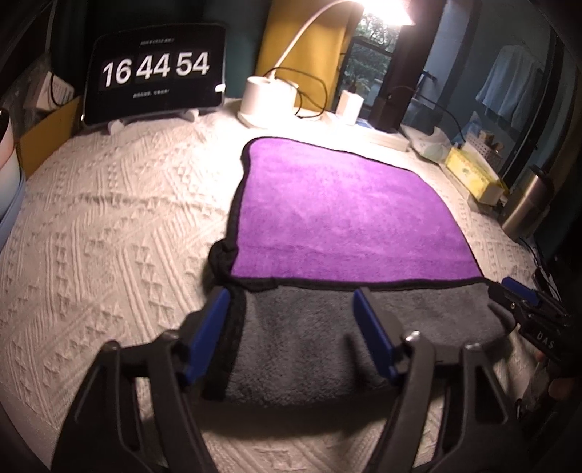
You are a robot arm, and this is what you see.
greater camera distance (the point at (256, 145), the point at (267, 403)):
The point at (256, 145)
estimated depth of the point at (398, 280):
165 mm
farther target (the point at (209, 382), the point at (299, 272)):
The point at (299, 272)
